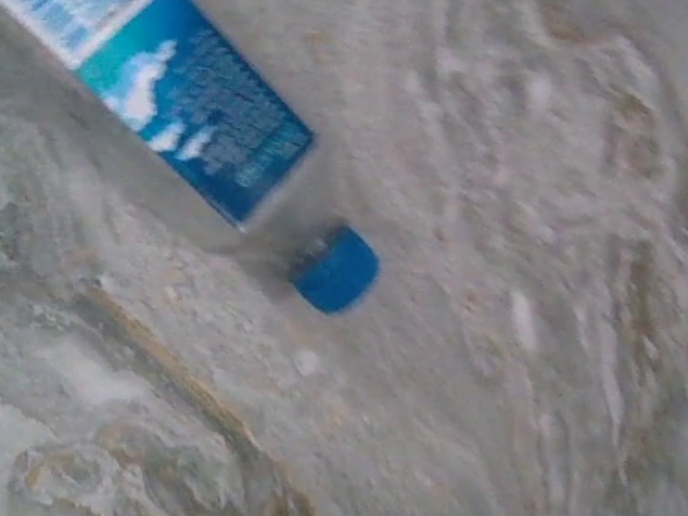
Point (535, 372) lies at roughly 35 centimeters from the camera.
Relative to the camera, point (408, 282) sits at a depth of 32 centimeters.
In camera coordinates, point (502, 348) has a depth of 34 centimeters.
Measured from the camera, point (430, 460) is 33 centimeters away.
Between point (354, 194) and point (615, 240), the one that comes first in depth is point (354, 194).
